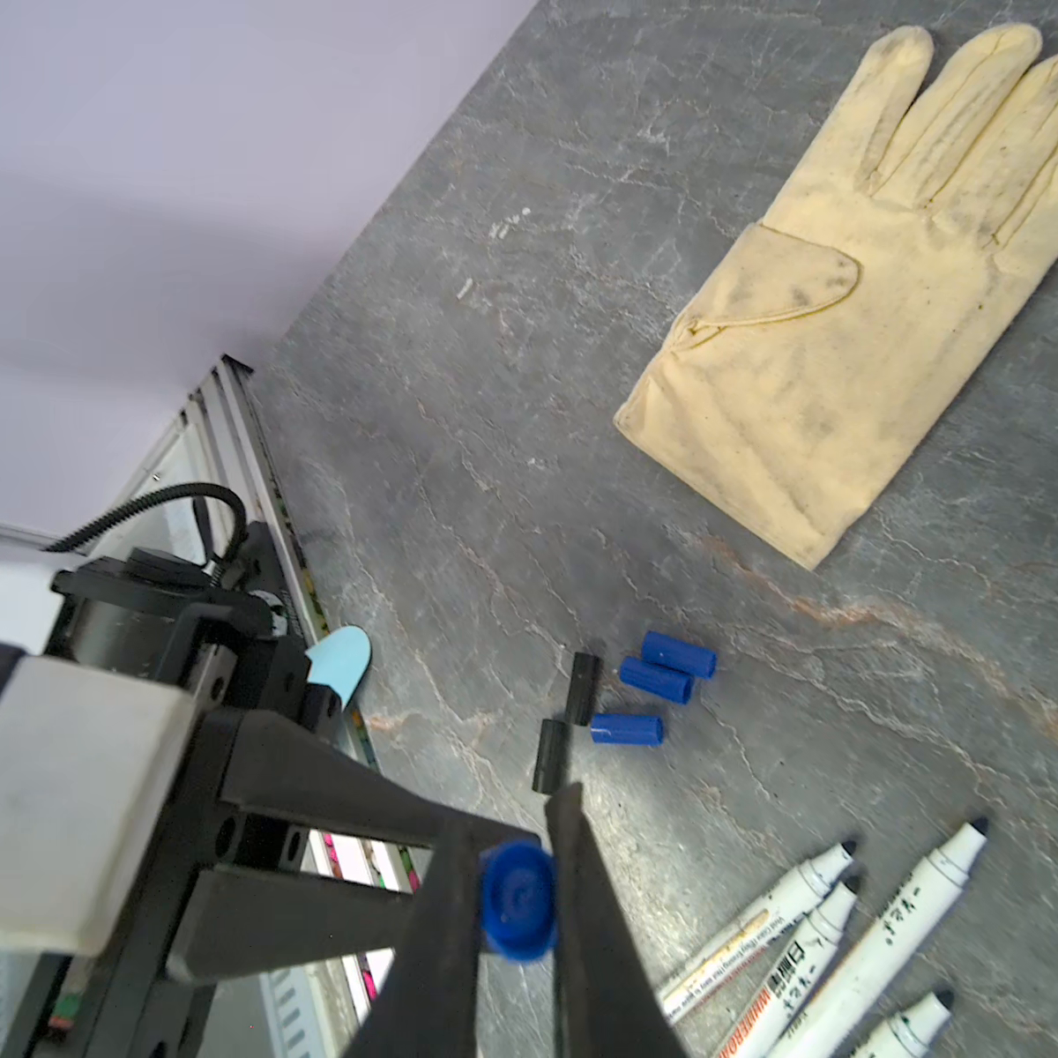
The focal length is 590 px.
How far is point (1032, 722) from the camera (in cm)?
22.0
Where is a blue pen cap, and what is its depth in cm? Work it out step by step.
Position in the image: (668, 651)
Opposite edges: (642, 643), (715, 668)
Size in pixels = √((715 − 642)² + (668 − 643)²) = 77 px
True size ≈ 3.5 cm
Distance from the camera = focal length × true size ÷ size in pixels = 590 × 3.5 ÷ 77 = 26.8 cm
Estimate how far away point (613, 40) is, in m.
0.442
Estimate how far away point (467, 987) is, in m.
0.062
